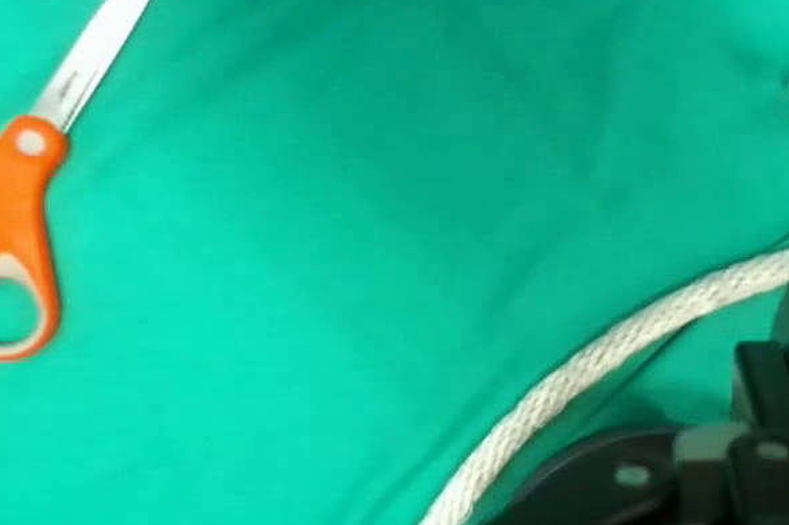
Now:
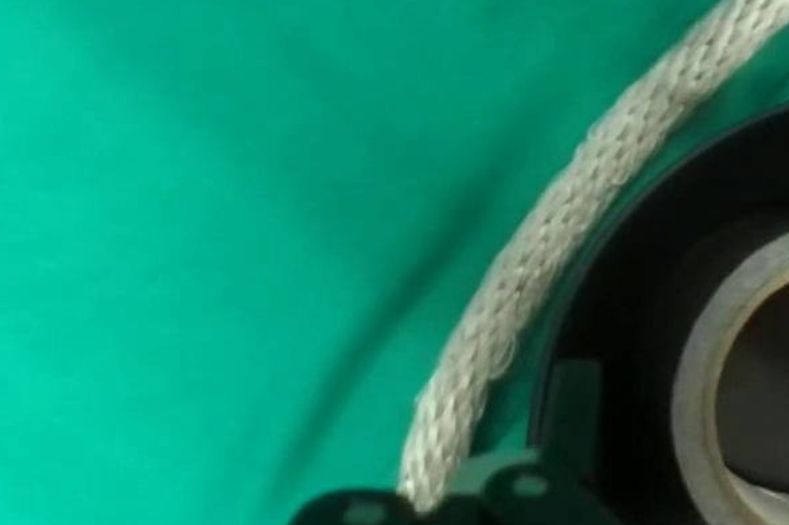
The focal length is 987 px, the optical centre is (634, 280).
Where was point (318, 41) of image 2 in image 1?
[390, 328]
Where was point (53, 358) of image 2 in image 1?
[226, 482]
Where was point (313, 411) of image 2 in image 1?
[362, 518]
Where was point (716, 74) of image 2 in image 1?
[602, 369]
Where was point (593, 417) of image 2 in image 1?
on the gripper
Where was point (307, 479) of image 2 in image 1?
out of view
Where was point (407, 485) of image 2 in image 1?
out of view
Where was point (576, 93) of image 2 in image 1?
[526, 364]
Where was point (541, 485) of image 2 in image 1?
on the gripper
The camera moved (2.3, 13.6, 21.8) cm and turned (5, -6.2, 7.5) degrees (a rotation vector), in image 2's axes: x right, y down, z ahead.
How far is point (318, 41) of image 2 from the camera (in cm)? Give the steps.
Match in image 1: (390, 328)
Lens distortion: small
With the camera's turn undone = (390, 328) rotated by (-5, 6.2, -7.5) degrees = (513, 437)
Shift in y = 437 - 41 = 396 px
Pixels from centre = 437 - 280 = 157 px
Depth = (focal length * move down - pixels from centre * move ahead) / shift = (987 * 13.6 - 157 * 21.8) / 396 = (13423.2 - 3422.6) / 396 = 10000.6 / 396 = 25.3 cm
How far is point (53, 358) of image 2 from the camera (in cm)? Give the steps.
Match in image 1: (226, 482)
Lens distortion: small
With the camera's turn undone = (226, 482) rotated by (-5, 6.2, -7.5) degrees = (372, 609)
Shift in x = 372 - 53 = 319 px
Pixels from centre = 372 - 634 = -262 px
Depth = (focal length * move right - pixels from centre * move ahead) / shift = (987 * 2.3 - (-262) * 21.8) / 319 = (2270.1 - (-5711.6)) / 319 = 7981.7 / 319 = 25.0 cm
